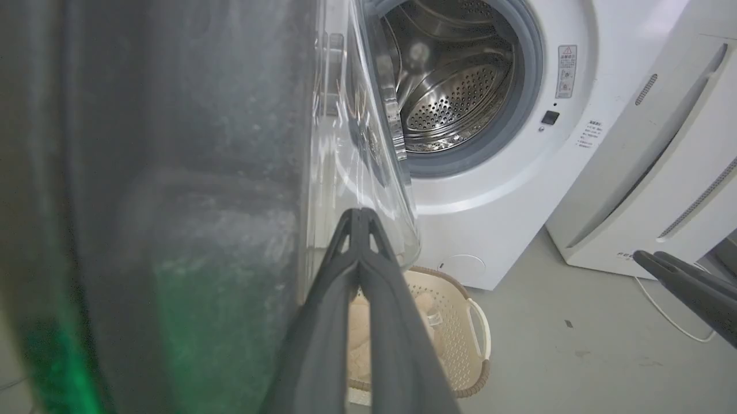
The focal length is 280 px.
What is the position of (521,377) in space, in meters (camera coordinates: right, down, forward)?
(0.339, 0.388, 0.599)

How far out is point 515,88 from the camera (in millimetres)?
462

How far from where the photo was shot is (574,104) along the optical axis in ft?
1.48

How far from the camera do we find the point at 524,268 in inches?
34.20

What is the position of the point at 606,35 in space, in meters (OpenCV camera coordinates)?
(0.343, -0.234, 0.381)

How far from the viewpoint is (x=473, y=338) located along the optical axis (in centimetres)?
50.4

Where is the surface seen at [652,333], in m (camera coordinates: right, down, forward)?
(0.801, 0.373, 0.737)

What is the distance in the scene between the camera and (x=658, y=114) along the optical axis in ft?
2.10

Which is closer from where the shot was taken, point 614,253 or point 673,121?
point 673,121

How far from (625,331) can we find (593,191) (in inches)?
15.59

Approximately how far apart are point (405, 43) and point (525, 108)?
0.23 meters

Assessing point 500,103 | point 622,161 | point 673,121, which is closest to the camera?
point 500,103

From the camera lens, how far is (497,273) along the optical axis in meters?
0.69

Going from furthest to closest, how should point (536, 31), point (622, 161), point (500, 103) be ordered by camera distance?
1. point (622, 161)
2. point (500, 103)
3. point (536, 31)

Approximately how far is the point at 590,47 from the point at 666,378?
2.680 ft

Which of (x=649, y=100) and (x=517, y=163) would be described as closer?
(x=517, y=163)

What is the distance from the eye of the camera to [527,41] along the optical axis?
40.9 cm

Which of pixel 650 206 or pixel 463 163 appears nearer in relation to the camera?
pixel 463 163

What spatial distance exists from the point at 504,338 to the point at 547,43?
626 millimetres

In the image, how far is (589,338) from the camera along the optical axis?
2.300 feet

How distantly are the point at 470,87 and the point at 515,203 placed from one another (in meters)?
0.25

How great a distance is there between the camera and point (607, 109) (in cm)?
43.6

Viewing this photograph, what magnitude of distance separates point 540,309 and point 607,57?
0.64m
